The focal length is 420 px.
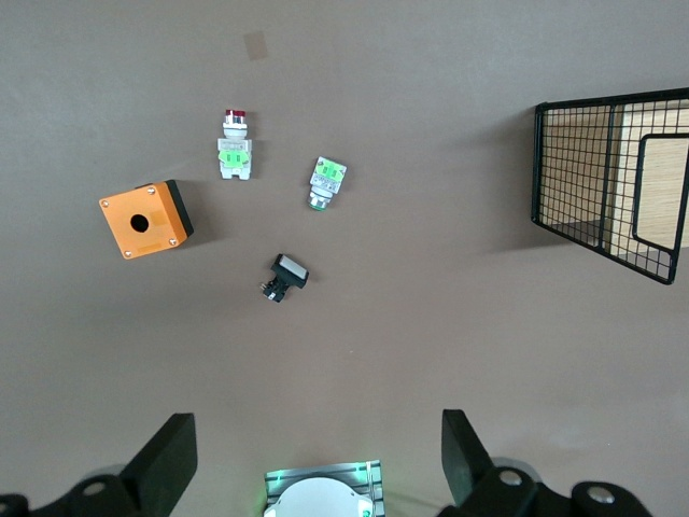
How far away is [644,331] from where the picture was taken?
25.49 inches

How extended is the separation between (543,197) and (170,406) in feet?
2.073

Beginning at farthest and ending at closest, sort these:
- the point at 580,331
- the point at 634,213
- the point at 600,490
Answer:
the point at 580,331, the point at 634,213, the point at 600,490

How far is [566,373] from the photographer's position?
66.5cm

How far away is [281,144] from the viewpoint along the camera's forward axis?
0.538m

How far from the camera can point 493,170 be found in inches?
22.03

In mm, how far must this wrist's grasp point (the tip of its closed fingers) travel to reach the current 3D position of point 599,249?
398

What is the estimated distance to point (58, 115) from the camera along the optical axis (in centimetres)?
51.4

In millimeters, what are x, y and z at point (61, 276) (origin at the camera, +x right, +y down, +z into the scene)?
(-399, 18, 578)

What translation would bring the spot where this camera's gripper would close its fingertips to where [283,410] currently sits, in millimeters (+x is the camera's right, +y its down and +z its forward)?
(-92, 173, 499)

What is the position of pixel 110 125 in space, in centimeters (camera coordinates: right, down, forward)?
(-29.8, -17.3, 52.0)

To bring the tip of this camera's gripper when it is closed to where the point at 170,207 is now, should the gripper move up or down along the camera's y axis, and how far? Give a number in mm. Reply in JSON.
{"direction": "up", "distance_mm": 131}

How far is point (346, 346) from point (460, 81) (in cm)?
39.8

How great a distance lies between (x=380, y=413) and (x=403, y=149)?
411 millimetres

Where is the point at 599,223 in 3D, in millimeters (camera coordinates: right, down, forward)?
(269, -43, 444)

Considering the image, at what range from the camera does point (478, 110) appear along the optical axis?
1.755ft

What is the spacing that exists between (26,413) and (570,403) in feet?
2.844

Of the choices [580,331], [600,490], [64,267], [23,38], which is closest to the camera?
[600,490]

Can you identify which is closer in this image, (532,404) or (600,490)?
(600,490)

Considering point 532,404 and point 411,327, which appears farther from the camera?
point 532,404

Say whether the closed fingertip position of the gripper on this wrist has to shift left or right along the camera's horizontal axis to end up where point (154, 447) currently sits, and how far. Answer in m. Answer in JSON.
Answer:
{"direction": "left", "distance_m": 0.047}

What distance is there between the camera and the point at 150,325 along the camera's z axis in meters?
0.607

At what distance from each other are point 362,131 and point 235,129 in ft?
0.520

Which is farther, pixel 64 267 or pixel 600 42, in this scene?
pixel 64 267

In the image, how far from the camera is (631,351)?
0.658m

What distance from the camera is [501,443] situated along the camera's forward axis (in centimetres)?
70.3

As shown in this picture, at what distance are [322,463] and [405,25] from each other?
26.17 inches
